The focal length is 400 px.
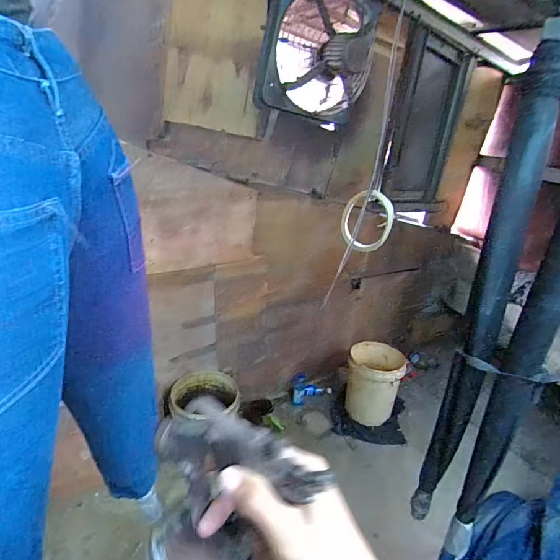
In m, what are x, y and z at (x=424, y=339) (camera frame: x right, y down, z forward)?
(0.953, 0.394, 2.638)

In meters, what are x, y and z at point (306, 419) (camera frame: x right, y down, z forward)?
(0.152, 0.806, 2.311)

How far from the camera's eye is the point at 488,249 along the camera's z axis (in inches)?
37.83

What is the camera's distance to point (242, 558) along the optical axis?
0.999 feet

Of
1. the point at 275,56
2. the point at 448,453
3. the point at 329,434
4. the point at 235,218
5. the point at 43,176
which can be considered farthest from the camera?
the point at 329,434

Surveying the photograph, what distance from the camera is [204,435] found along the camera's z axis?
11.23 inches

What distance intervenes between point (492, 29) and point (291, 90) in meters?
1.049

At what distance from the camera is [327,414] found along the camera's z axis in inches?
90.44

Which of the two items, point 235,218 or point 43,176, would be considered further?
point 235,218

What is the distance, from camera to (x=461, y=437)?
115.8 cm

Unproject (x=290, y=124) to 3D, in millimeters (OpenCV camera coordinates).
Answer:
(47, -674, 1739)

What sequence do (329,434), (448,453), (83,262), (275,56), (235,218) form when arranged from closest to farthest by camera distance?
(83,262), (448,453), (275,56), (235,218), (329,434)

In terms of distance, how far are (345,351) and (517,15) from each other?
5.842 ft

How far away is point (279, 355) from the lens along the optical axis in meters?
2.230

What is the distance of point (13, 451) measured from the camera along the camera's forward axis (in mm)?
349

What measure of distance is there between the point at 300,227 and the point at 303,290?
0.343 m

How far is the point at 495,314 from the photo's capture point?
923mm

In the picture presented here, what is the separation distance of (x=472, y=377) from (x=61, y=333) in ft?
3.383

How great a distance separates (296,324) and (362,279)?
534mm

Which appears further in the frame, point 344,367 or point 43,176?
point 344,367

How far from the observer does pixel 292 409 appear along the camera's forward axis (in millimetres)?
2326

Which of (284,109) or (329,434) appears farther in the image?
(329,434)

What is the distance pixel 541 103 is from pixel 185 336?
1.472m
